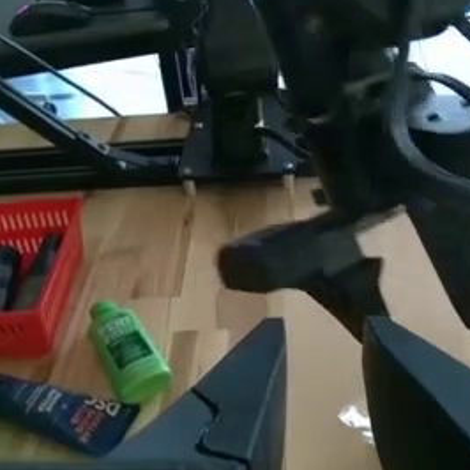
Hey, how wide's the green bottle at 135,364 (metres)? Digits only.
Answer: 0.037
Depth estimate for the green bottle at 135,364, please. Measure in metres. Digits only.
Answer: 0.397
